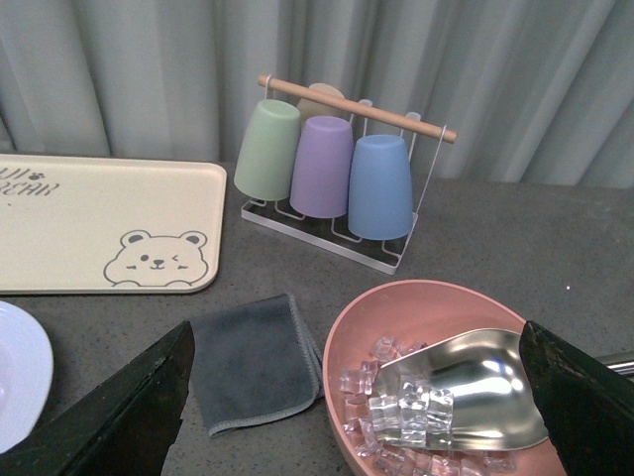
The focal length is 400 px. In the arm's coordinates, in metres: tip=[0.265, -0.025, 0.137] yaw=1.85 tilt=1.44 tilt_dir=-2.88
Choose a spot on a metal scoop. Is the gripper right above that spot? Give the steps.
Metal scoop: at (475, 387)
Where the gripper would land: below the image
Offset right in the image ≈ 0.138 m
Offset up in the image ≈ 0.111 m
Image right, in the arm's axes = (cos(yaw), sin(yaw)) = (cos(1.85), sin(1.85)) = (-0.276, 0.961)
Image up, in the arm's axes = (-sin(yaw), cos(yaw)) = (-0.961, -0.276)
Move = offset right * image right + offset up * image up = 0.138 * (-0.276, 0.961) + 0.111 * (-0.961, -0.276) = (-0.145, 0.102) m
Target = tip + move = (0.265, -0.025) + (-0.145, 0.102) = (0.120, 0.077) m
Length of the move = sqrt((-0.145)^2 + 0.102^2) = 0.177 m
Lined up (within 0.02 m)? 0.177 >= 0.02, so no
